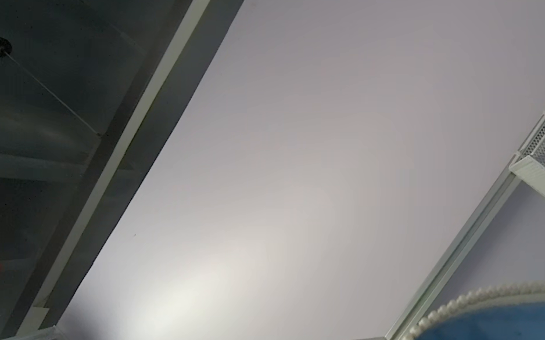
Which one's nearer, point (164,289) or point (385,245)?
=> Point (385,245).
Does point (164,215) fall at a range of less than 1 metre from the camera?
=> Yep.
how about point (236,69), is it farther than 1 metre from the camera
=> Nope.
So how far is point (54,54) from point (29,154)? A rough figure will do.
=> 0.51 metres.
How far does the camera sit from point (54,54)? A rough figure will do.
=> 2.44 metres.
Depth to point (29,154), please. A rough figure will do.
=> 2.51 metres.
